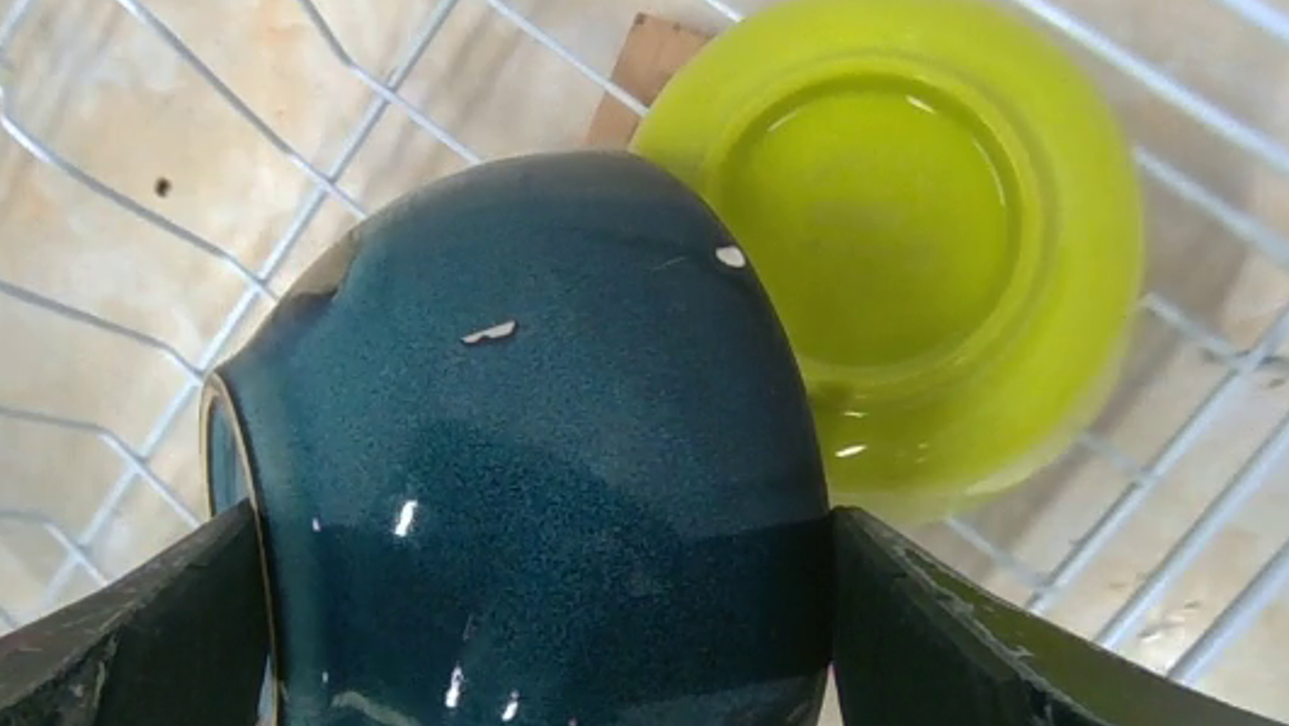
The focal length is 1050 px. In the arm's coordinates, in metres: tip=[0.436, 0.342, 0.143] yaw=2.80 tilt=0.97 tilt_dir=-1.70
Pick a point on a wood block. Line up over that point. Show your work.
Wood block: at (663, 37)
Where the gripper would land: (555, 528)
Error right in the image ~ -0.005 m (measured in the arm's xy plane; from this camera angle, the point appears right of the landing spot)
Error up in the image ~ 0.110 m
Image right, in the arm's axes = (cos(yaw), sin(yaw)) = (cos(2.80), sin(2.80)) = (-0.942, 0.335)
Image up, in the arm's axes = (-sin(yaw), cos(yaw)) = (-0.335, -0.942)
Move = error right * image right + error up * image up = -0.005 * (-0.942, 0.335) + 0.110 * (-0.335, -0.942) = (-0.032, -0.105) m
New position = tip + move = (0.436, 0.342) + (-0.032, -0.105) = (0.404, 0.237) m
Distance to move = sqrt((-0.032)**2 + (-0.105)**2) = 0.110 m
Already lined up (within 0.02 m)? 0.110 >= 0.02, so no
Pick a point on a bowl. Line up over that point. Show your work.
Bowl: at (515, 443)
Where the gripper would land: (555, 528)
Error right in the image ~ 0.001 m
Error up in the image ~ 0.011 m
Image right, in the arm's axes = (cos(yaw), sin(yaw)) = (cos(2.80), sin(2.80)) = (-0.942, 0.335)
Image up, in the arm's axes = (-sin(yaw), cos(yaw)) = (-0.335, -0.942)
Move = error right * image right + error up * image up = 0.001 * (-0.942, 0.335) + 0.011 * (-0.335, -0.942) = (-0.005, -0.010) m
New position = tip + move = (0.436, 0.342) + (-0.005, -0.010) = (0.431, 0.332) m
Distance to move = sqrt((-0.005)**2 + (-0.010)**2) = 0.011 m
Already lined up (within 0.02 m)? 0.011 < 0.02, so yes
